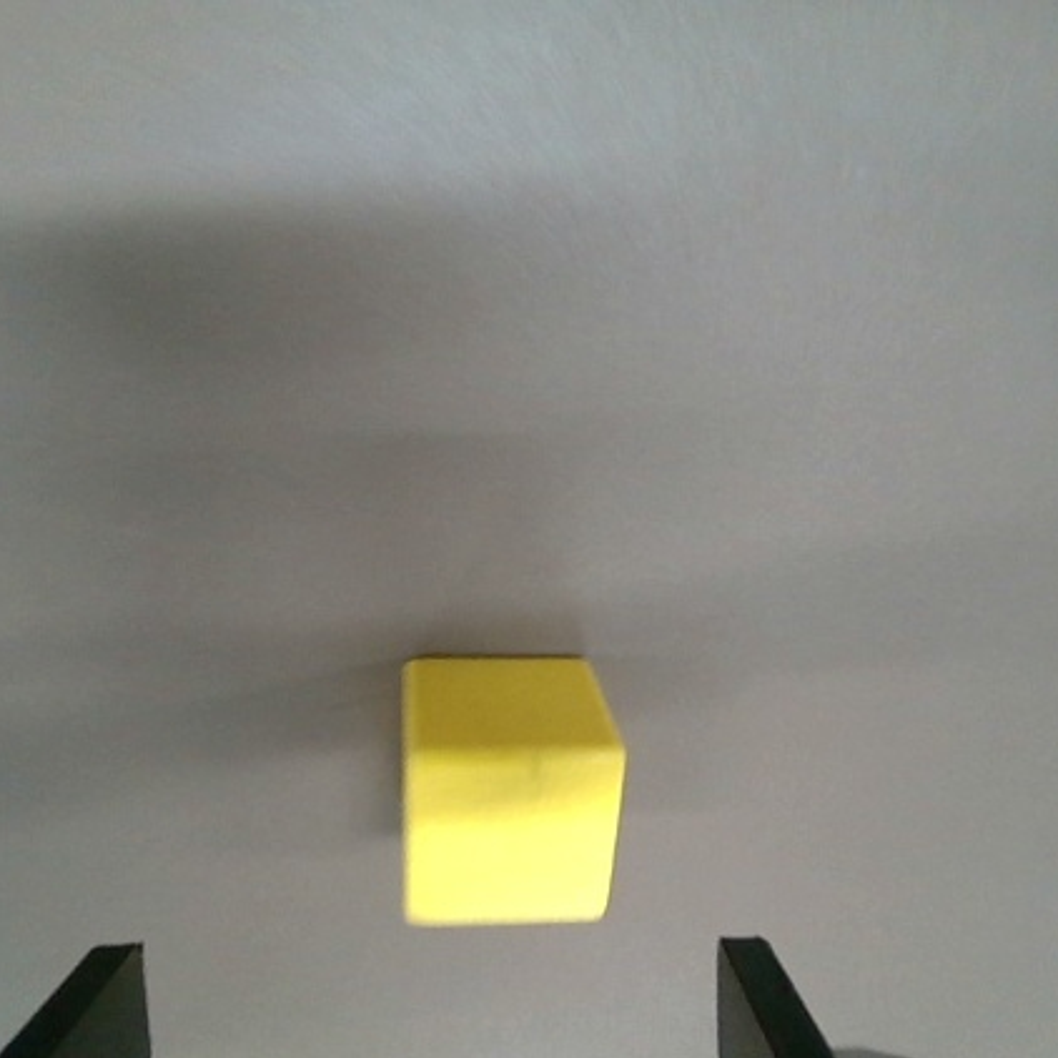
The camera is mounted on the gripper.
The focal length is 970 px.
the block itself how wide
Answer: about 4.9 cm
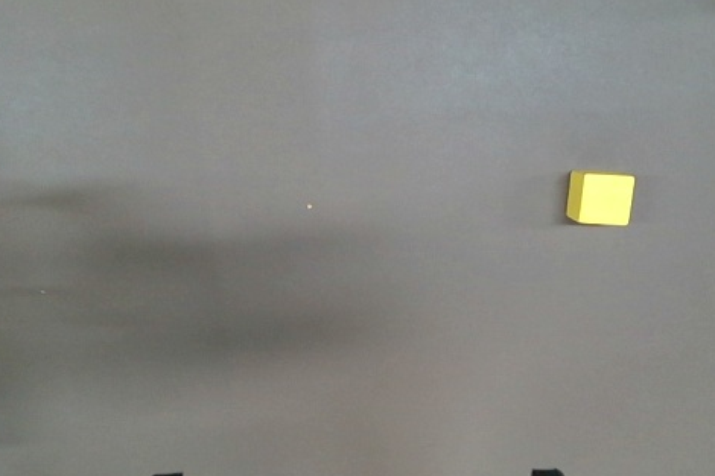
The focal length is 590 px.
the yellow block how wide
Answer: about 6.2 cm
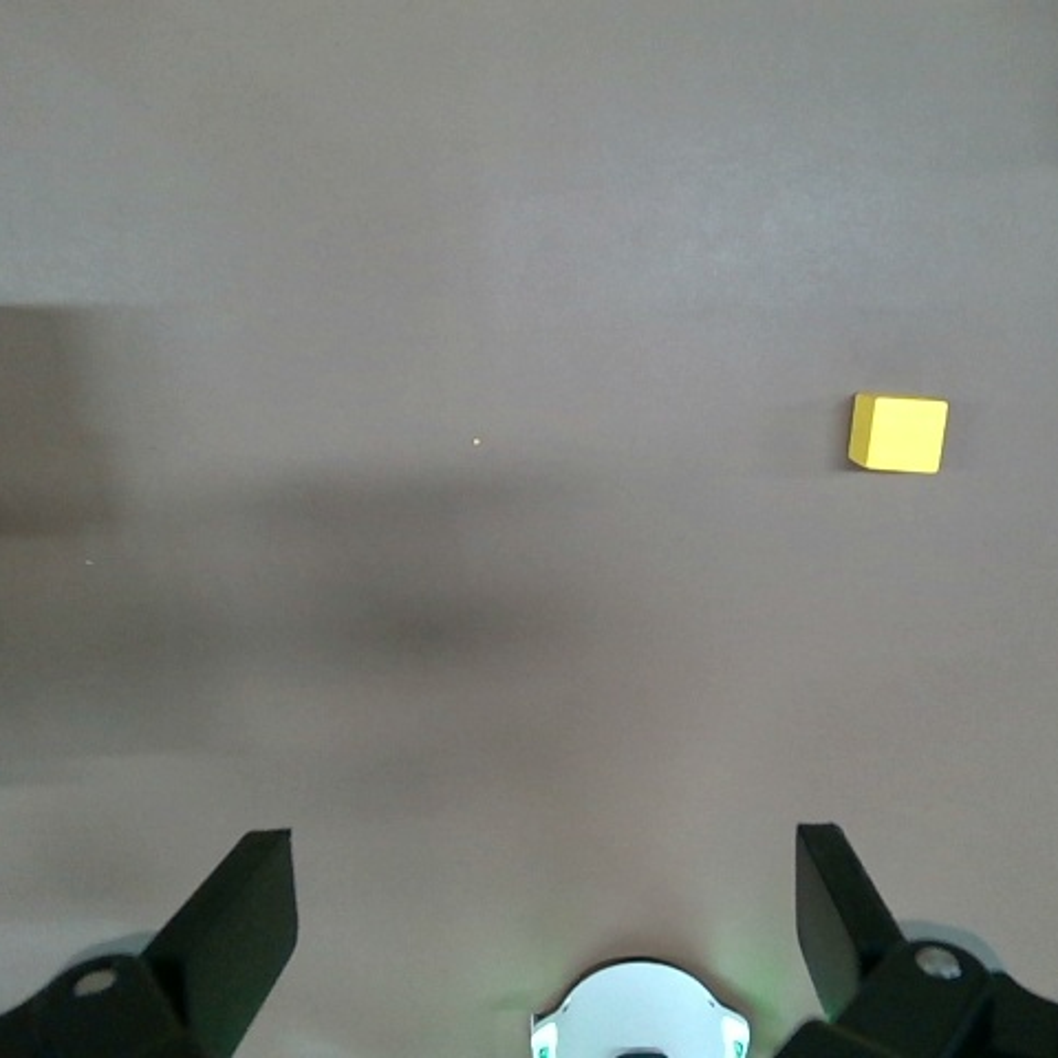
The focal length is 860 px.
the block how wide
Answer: about 6.3 cm
